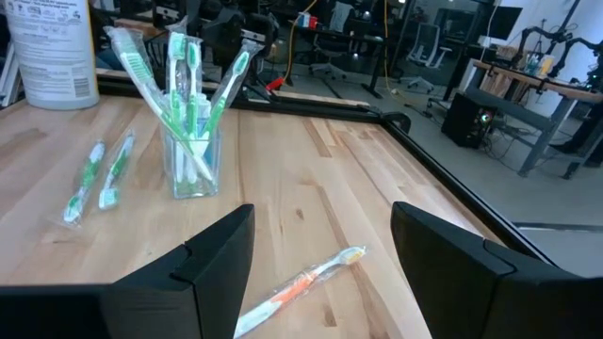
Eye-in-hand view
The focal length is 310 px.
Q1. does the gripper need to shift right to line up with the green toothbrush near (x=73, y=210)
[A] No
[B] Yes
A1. [A]

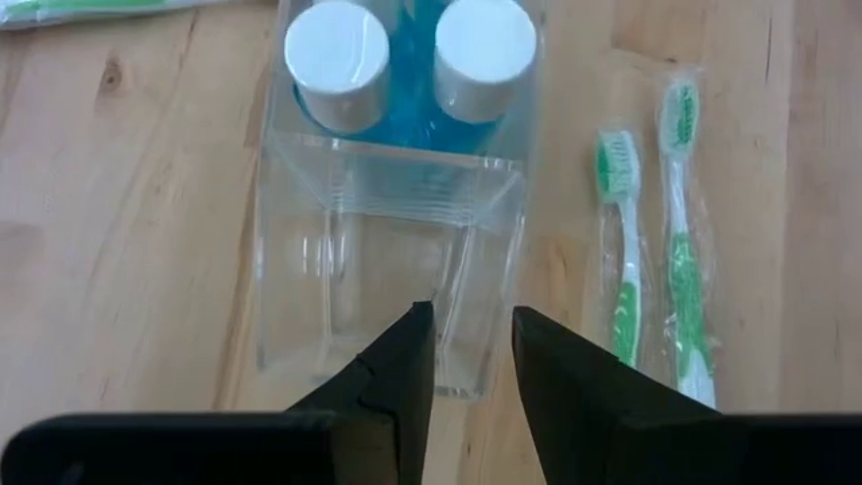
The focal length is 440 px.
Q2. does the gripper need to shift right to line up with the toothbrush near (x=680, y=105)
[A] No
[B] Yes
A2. [B]

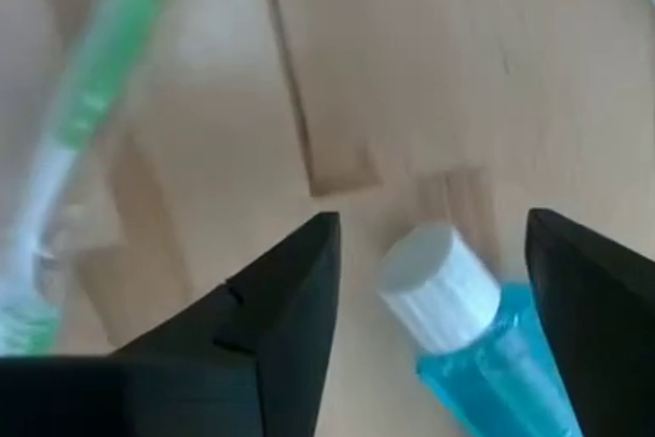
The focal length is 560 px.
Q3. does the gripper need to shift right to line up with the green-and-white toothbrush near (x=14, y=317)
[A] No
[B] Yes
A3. [A]

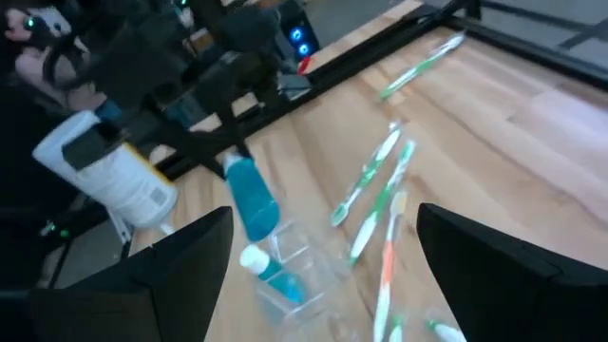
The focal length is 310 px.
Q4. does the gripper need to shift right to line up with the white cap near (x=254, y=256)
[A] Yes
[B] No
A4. [B]

